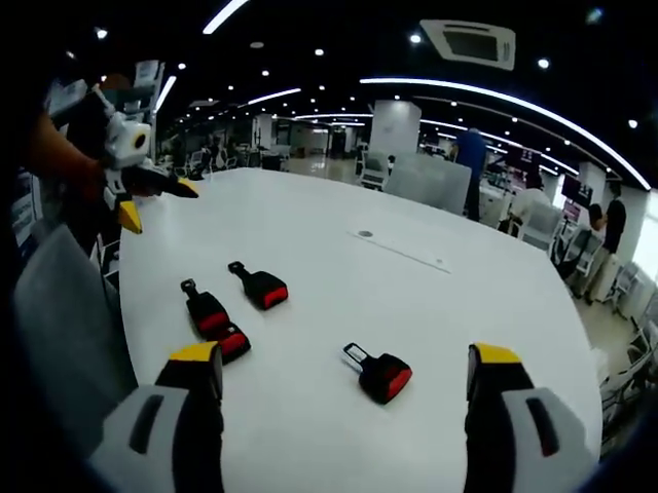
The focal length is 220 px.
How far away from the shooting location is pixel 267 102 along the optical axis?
5202 millimetres

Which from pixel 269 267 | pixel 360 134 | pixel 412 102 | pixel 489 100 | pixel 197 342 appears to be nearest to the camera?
pixel 197 342

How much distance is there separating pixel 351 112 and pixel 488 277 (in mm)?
6474

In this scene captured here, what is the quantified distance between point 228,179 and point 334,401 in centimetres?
143.4

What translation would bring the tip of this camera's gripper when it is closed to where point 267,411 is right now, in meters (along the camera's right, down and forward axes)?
(-0.076, 0.105, 0.048)

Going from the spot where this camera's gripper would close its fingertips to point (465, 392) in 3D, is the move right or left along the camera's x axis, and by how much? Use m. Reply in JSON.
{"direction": "right", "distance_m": 0.160}

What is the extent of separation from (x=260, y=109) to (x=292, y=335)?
709.8 cm

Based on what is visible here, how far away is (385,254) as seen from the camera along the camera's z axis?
20.04 inches

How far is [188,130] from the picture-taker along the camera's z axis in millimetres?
4381

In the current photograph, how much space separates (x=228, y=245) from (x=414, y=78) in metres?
4.711

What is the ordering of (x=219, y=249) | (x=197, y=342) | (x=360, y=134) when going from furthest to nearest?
(x=360, y=134)
(x=219, y=249)
(x=197, y=342)

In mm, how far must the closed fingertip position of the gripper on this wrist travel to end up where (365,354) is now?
140

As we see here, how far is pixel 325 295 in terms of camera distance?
0.358 metres

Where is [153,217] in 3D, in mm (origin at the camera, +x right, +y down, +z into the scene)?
(-705, -134, 609)

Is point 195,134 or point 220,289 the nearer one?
point 220,289

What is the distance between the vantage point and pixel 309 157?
5.920m

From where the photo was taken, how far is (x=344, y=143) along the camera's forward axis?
5.657m

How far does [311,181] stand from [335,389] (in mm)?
1178

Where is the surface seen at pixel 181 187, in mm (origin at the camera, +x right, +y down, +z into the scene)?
(-217, -90, 238)

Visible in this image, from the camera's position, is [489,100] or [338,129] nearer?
[489,100]

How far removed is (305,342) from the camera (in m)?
0.266

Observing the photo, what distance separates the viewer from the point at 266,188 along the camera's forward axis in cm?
102.1

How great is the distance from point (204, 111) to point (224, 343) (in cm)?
700.3

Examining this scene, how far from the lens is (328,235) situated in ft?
1.876

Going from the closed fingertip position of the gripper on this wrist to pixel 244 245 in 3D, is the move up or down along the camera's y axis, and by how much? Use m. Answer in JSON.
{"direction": "up", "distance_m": 0.076}

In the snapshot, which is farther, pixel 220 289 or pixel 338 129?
pixel 338 129

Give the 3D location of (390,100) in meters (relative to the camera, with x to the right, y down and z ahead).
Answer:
(1.388, -3.939, 4.505)
